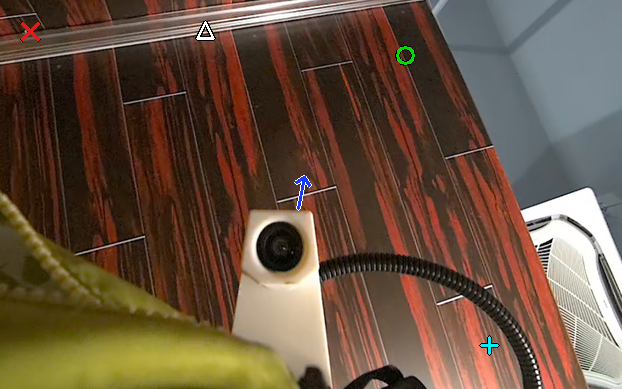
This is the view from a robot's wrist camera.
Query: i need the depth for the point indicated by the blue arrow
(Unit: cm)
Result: Around 80.5 centimetres.
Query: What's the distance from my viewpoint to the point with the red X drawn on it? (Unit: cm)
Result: It's about 72.5 centimetres away.
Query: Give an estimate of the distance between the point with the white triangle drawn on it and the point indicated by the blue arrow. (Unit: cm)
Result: My estimate is 33.0 centimetres.
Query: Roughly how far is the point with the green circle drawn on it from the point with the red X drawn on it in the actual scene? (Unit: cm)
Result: It's about 71.2 centimetres.
